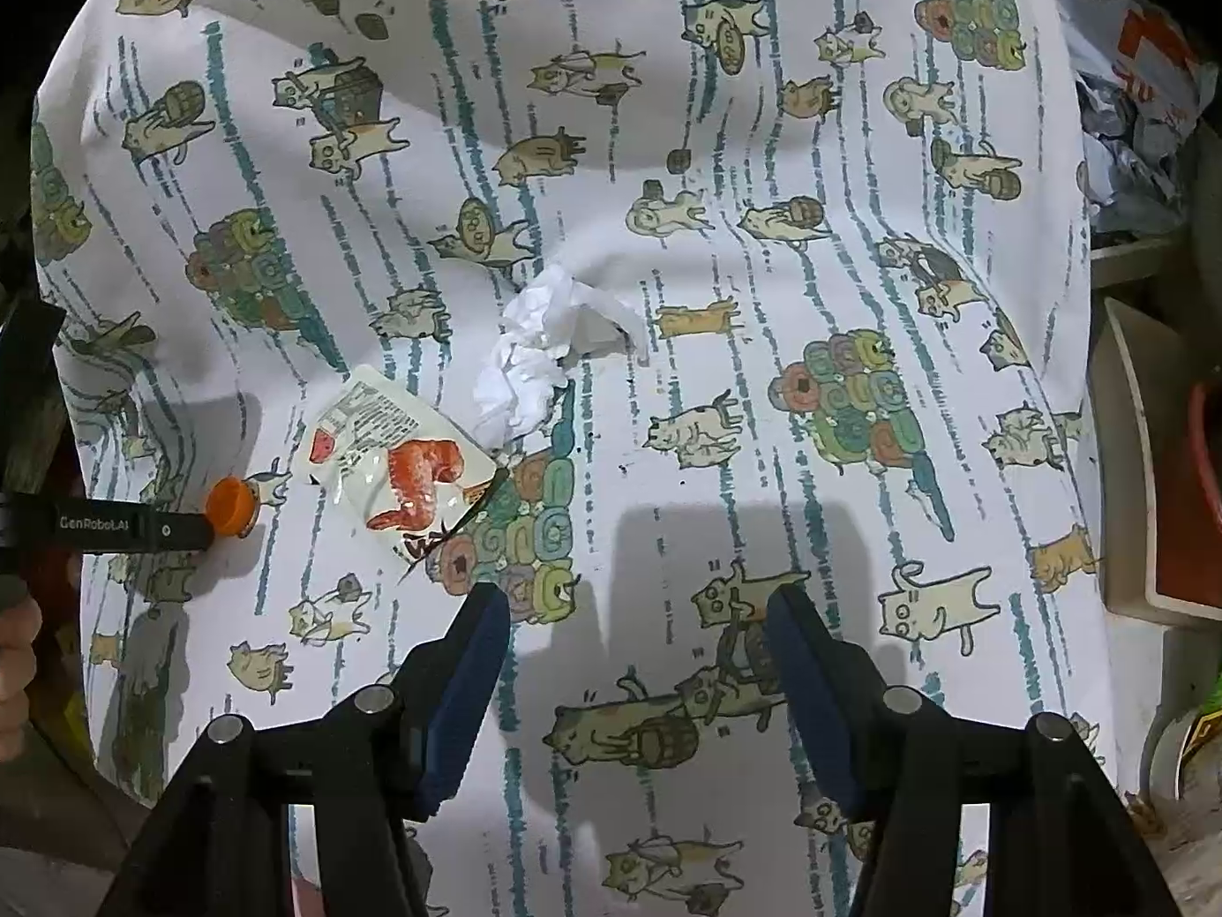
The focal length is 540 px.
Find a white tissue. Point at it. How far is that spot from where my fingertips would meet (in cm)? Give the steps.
Where the fingertips would meet: pixel (644, 602), depth ≈ 12.9 cm
White tissue: pixel (558, 318), depth ≈ 23.2 cm
Ahead = object depth - fingertip depth = 23.2 - 12.9 = 10.3 cm
Right of the fingertips ≈ -3.7 cm
Down from the fingertips ≈ -9.6 cm
Total distance = √(ahead² + right² + down²) = √(10.3² + (-3.7)² + (-9.6)²) = 14.6 cm
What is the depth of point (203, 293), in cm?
19.9
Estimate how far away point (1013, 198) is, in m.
0.23
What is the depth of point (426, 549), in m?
0.21
